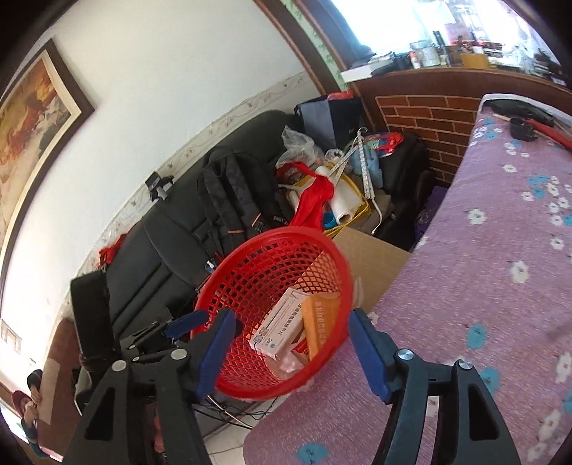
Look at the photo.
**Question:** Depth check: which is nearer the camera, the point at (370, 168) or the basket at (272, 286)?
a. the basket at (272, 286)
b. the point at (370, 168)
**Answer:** a

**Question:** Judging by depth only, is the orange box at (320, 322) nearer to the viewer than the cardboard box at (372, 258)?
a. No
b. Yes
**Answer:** b

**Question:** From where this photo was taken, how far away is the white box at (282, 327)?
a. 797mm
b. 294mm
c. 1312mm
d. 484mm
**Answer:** b

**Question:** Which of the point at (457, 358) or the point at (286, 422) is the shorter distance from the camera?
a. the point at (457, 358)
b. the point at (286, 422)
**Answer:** a

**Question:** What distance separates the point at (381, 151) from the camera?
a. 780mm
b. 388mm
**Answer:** a

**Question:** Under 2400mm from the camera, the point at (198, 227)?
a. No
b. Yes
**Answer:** b

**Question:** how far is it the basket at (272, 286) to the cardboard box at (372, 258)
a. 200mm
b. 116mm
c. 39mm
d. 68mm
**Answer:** a

